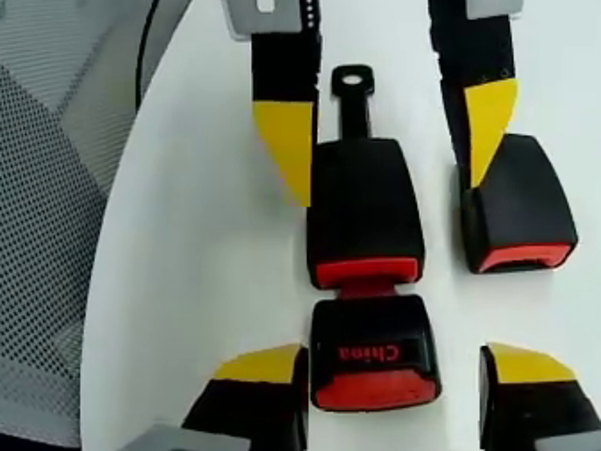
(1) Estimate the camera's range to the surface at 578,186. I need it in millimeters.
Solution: 184 mm.
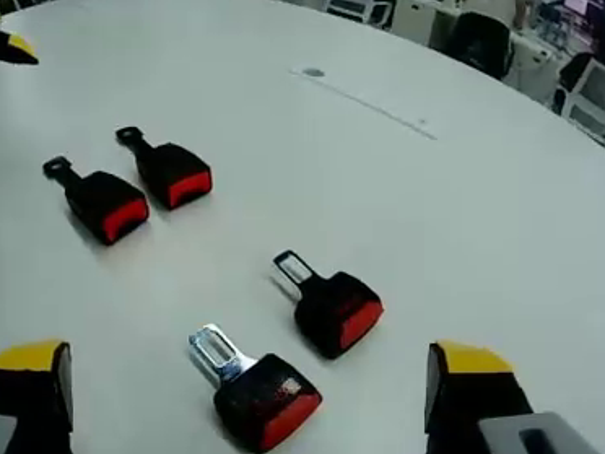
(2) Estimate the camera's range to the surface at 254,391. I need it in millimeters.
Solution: 177 mm.
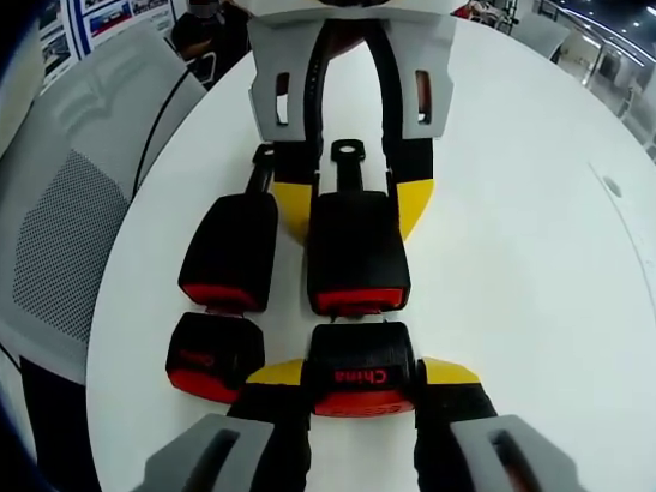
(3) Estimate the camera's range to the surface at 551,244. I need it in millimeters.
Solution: 159 mm.
